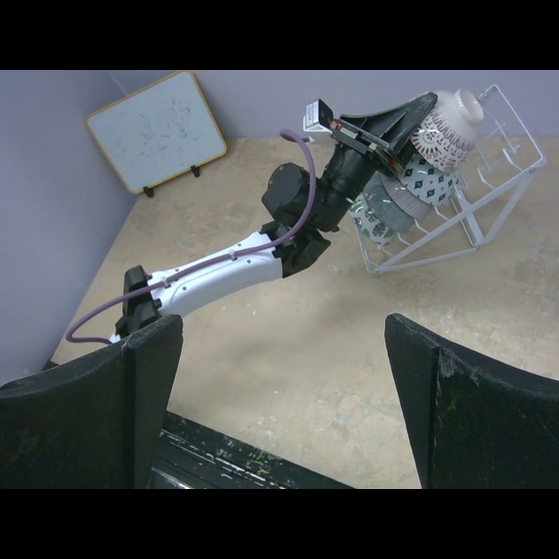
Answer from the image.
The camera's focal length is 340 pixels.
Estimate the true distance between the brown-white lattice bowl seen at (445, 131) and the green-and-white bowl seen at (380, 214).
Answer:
Around 155 mm.
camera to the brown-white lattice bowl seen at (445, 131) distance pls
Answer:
Around 415 mm.
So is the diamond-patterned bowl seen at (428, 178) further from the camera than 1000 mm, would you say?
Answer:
No.
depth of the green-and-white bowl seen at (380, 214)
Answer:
Around 542 mm.
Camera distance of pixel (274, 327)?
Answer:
Around 667 mm.
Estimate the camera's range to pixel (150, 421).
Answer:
Around 117 mm.
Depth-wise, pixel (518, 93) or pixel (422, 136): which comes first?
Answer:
Pixel (422, 136).
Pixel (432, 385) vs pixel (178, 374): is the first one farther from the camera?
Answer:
No.
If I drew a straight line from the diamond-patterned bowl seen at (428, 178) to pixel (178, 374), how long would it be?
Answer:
Around 573 mm.
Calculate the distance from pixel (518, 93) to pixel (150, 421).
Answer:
Around 783 mm.
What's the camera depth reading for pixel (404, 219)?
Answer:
Around 541 mm.
